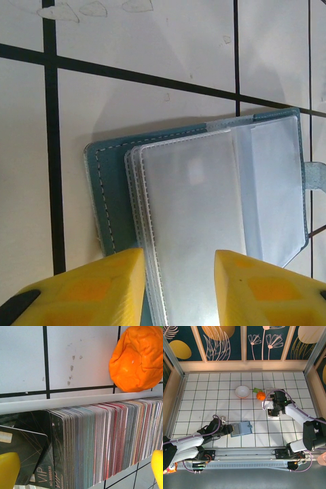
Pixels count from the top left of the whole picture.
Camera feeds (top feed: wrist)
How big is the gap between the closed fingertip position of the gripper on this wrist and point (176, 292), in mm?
20

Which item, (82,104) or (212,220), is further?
(212,220)

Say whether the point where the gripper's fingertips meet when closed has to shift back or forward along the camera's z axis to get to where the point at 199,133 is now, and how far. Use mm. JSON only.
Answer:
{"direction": "forward", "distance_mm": 24}

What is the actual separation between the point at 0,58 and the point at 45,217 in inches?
1.90

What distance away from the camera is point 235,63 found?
0.483 ft

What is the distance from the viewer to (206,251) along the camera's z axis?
4.57 inches

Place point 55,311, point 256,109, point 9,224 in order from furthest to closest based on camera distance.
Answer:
point 256,109 → point 9,224 → point 55,311

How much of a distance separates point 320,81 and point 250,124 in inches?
5.23

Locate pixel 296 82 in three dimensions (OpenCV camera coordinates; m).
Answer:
(0.100, -0.060, 0.195)

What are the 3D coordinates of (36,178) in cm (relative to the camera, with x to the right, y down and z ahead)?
(-3.9, 0.5, 8.4)

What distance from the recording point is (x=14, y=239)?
0.080 metres

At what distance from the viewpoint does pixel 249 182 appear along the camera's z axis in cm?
13.8

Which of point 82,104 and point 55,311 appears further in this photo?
point 82,104

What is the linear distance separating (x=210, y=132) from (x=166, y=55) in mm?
38

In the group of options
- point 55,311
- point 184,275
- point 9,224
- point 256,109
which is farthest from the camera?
point 256,109

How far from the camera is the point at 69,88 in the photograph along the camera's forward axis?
90mm

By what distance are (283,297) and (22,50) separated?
0.101 meters

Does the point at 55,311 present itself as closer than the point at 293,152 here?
Yes

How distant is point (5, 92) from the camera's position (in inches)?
3.08

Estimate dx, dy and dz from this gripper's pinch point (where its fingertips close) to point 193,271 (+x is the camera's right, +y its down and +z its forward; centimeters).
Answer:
(0.7, 1.1, 1.8)

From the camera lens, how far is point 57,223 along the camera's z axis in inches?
3.45

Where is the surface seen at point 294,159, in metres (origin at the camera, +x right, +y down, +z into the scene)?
(0.087, -0.002, 0.173)

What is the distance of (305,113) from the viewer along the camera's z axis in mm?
204

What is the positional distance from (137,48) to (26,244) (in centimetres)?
8.0

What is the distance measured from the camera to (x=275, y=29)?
0.175 meters

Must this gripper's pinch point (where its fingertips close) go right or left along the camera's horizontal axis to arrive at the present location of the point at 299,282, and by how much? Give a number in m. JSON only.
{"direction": "right", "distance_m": 0.029}

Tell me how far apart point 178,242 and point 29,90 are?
74mm
